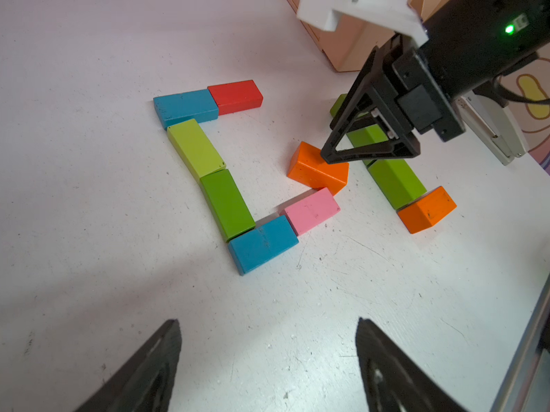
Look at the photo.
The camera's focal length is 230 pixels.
<question>Tell me the distance from the viewpoint to the surface at [360, 247]. No need to be exact.</question>
<answer>26 centimetres</answer>
<question>Of the two, the surface at [466, 196] and the surface at [202, 385], which is closest to the camera?</question>
<answer>the surface at [202, 385]</answer>
<question>Who's farther from the camera here, the surface at [462, 188] or the surface at [38, 297]?</question>
<answer>the surface at [462, 188]</answer>
<question>From the camera's viewpoint, is the surface at [295, 195] closer in than the surface at [354, 65]? (yes/no)</question>
<answer>yes</answer>
<question>how far is it the surface at [202, 385] to the surface at [354, 65]
No need to be exact.</question>
<answer>43 centimetres</answer>
<question>Measure the straight-line distance from the surface at [462, 188] to the surface at [38, 297]. No need to be exact.</question>
<answer>50 centimetres</answer>
